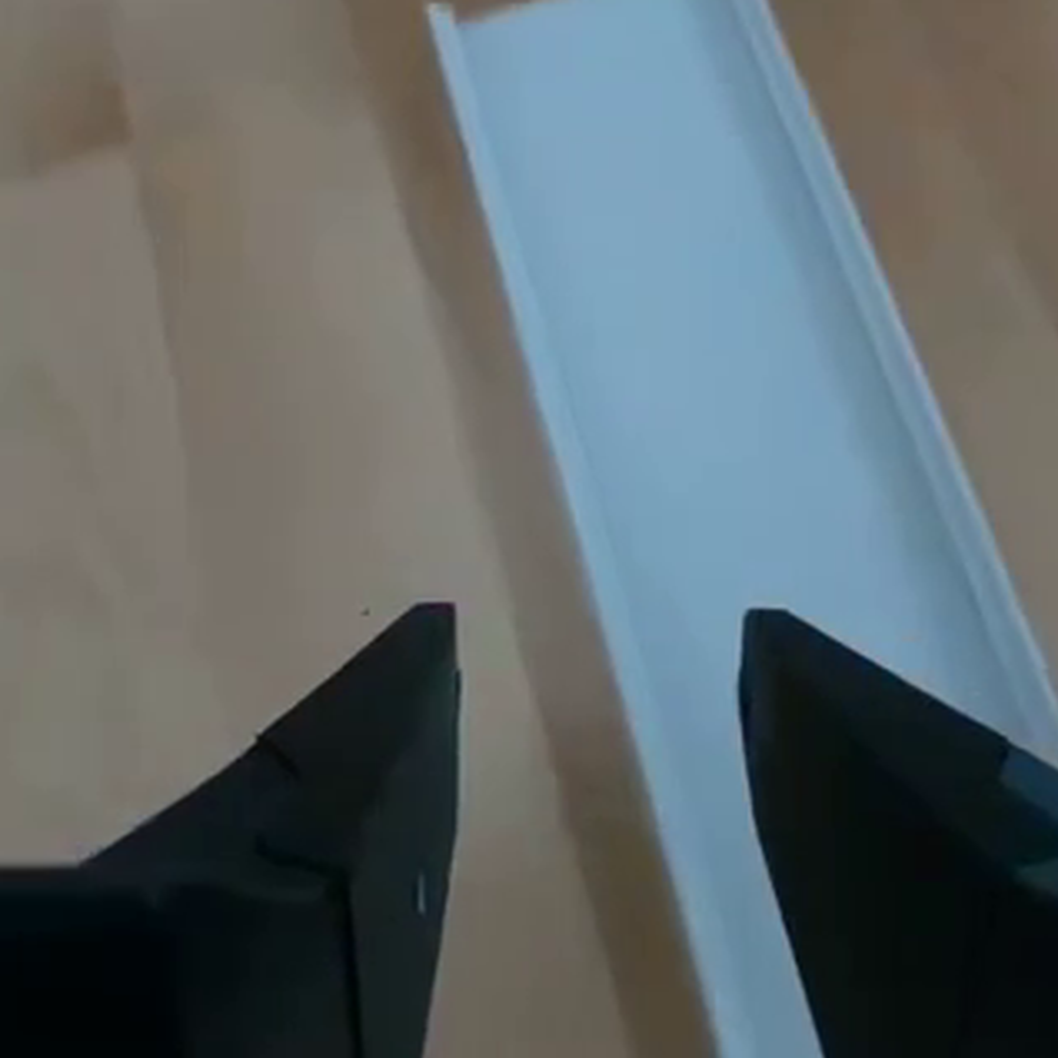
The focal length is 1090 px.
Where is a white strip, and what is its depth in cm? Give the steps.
Location: (766, 490)
Opposite edges: (579, 541), (947, 437)
Apparent size = sqrt((947 - 579)**2 + (541 - 437)**2) = 382 px
Actual size ~ 5.2 cm
Depth = focal length * actual size / apparent size = 1090 * 5.2 / 382 = 14.8 cm
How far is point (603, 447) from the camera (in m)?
0.16
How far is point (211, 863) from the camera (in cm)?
6.0
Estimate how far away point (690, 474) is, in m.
0.15
